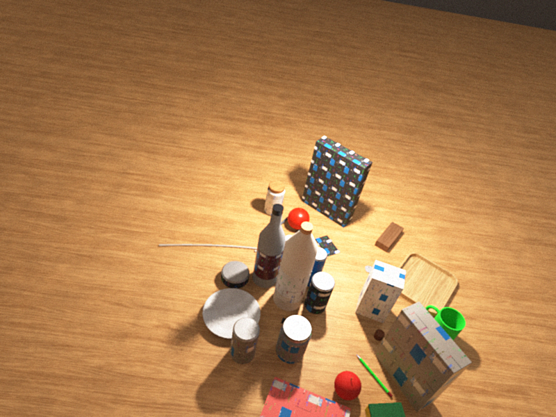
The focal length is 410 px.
(1) Quick sanity check: the can at <244, 340> more than 2 m out from the camera?
Solution: no
(2) distance from camera to the bottle at <295, 268>? Answer in m.
Solution: 1.054 m
(3) Please report the distance between the lens and pixel <487, 413>. Answer in m.
Solution: 1.044 m
